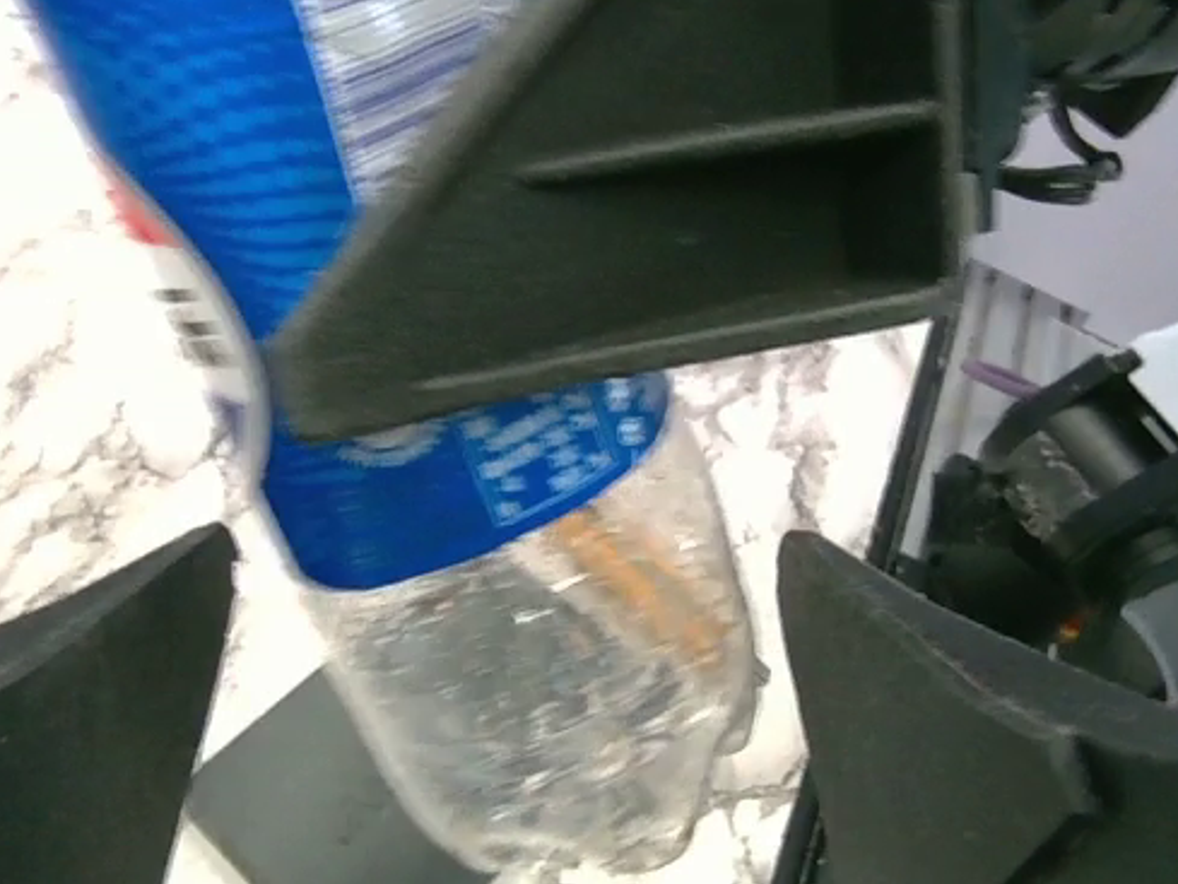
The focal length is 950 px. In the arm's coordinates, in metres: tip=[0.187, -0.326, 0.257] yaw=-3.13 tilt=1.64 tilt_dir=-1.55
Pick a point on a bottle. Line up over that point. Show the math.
Bottle: pixel (258, 18)
Spot straight below the gripper: (504, 552)
Error right in the picture: about -0.039 m
Error up in the picture: about 0.002 m
Picture right, in the arm's axes = (cos(yaw), sin(yaw)) = (cos(-3.13), sin(-3.13)) = (-1.000, -0.012)
Picture up, in the arm's axes = (-sin(yaw), cos(yaw)) = (0.012, -1.000)
Move = error right * picture right + error up * picture up = -0.039 * (-1.000, -0.012) + 0.002 * (0.012, -1.000) = (0.039, -0.002) m
New position = tip + move = (0.187, -0.326) + (0.039, -0.002) = (0.226, -0.328) m
Distance to move = sqrt(0.039^2 + (-0.002)^2) = 0.039 m
Lined up before moving (within 0.02 m)? 0.039 >= 0.02, so no
